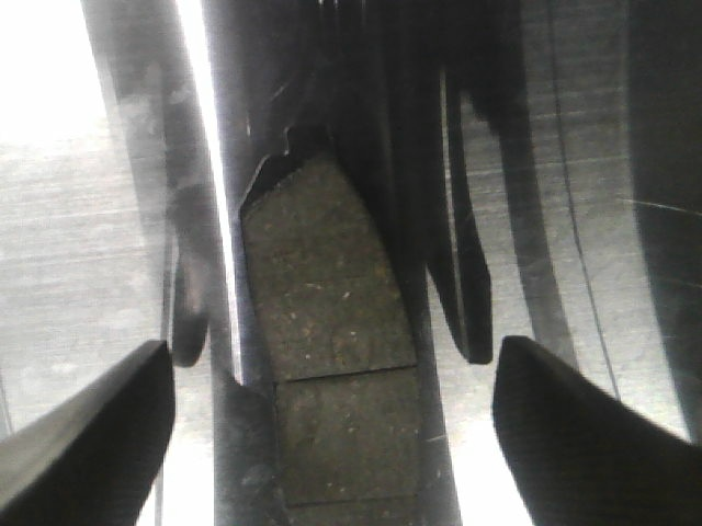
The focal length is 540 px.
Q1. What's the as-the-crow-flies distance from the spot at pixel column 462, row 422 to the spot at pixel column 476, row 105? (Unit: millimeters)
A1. About 78 mm apart.

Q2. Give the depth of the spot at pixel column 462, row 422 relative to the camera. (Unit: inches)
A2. About 5.4 in from the camera.

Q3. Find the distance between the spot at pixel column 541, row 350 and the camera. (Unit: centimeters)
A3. Looks like 11.5 cm.

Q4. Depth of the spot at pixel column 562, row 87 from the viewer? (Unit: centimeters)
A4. Roughly 12.7 cm from the viewpoint.

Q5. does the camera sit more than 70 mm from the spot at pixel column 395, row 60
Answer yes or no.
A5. yes

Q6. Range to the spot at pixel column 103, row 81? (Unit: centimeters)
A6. The depth is 12.5 cm.

